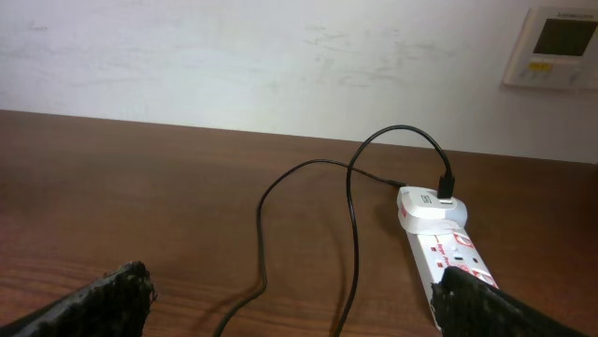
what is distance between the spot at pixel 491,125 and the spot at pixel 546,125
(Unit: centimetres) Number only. 10.4
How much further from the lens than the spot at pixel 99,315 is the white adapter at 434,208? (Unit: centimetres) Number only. 26.6
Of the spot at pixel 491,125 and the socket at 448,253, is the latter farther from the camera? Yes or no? no
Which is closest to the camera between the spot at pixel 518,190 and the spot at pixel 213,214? spot at pixel 213,214
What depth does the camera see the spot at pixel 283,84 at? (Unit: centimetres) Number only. 58.7
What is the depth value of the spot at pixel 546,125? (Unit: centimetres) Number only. 58.7
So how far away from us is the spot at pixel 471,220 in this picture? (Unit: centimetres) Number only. 41.7
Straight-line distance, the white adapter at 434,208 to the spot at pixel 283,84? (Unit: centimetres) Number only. 37.0
